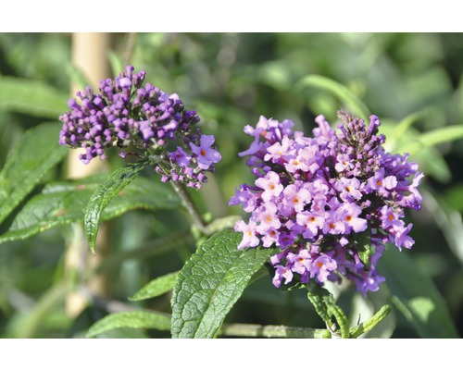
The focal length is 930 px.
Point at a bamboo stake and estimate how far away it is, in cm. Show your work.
Location: (77, 169)
Opposite edges: (74, 316), (91, 33)
Apparent size = sqrt((91 - 74)^2 + (316 - 33)^2) = 284 px
Actual size ≈ 13.4 cm
Depth = focal length * actual size / apparent size = 930 * 13.4 / 284 = 43.9 cm
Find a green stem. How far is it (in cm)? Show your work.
Location: (190, 207)
Opposite edges: (174, 181), (207, 235)
Apparent size = sqrt((207 - 174)^2 + (235 - 181)^2) = 63 px
Actual size ≈ 2.2 cm
Depth = focal length * actual size / apparent size = 930 * 2.2 / 63 = 32.5 cm
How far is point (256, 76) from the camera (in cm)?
50.4
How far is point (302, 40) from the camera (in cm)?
58.6
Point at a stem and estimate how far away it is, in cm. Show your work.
Location: (271, 331)
Opposite edges: (220, 329), (331, 333)
Apparent size = sqrt((331 - 220)^2 + (333 - 329)^2) = 111 px
Actual size ≈ 3.8 cm
Depth = focal length * actual size / apparent size = 930 * 3.8 / 111 = 31.8 cm
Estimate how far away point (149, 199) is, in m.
0.354
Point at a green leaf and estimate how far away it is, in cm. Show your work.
Location: (213, 284)
Opposite edges: (176, 337), (242, 235)
Apparent size = sqrt((242 - 176)^2 + (337 - 235)^2) = 121 px
Actual size ≈ 3.8 cm
Depth = focal length * actual size / apparent size = 930 * 3.8 / 121 = 29.2 cm
